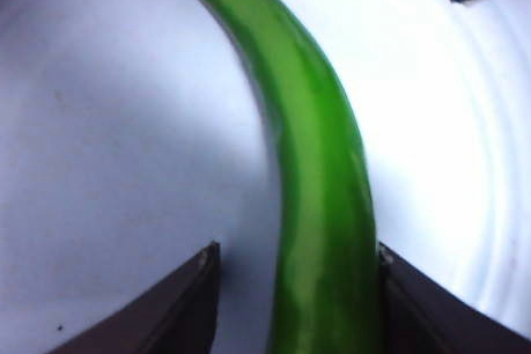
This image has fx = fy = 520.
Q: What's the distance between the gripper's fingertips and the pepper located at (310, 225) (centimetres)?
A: 2.1 centimetres
